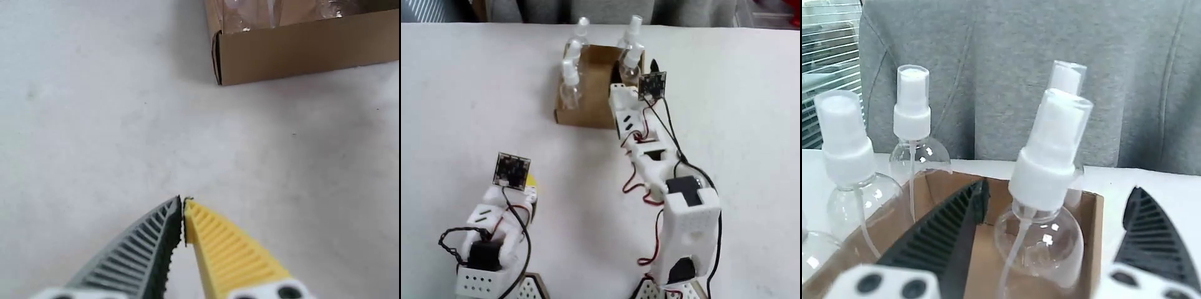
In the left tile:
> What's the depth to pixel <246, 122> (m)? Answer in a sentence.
Pixel <246, 122> appears at a camera distance of 0.221 meters.
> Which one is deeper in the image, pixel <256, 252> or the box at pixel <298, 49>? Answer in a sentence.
Comparing how far the box at pixel <298, 49> and pixel <256, 252> are from the camera, the farther is the box at pixel <298, 49>.
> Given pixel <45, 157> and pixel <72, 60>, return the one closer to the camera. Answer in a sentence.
When pixel <45, 157> and pixel <72, 60> are compared by distance to the camera, the closer is pixel <45, 157>.
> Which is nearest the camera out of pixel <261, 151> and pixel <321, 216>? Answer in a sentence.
Looking at pixel <261, 151> and pixel <321, 216>, what sits nearer the lens is pixel <321, 216>.
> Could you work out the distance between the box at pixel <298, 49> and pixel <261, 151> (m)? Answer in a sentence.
The 3D distance between the box at pixel <298, 49> and pixel <261, 151> comes to 0.082 meters.
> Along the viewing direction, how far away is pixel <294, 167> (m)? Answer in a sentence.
From the lens, pixel <294, 167> is about 0.197 meters away.
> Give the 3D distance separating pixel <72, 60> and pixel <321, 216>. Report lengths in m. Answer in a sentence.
Pixel <72, 60> and pixel <321, 216> are 0.267 meters apart.
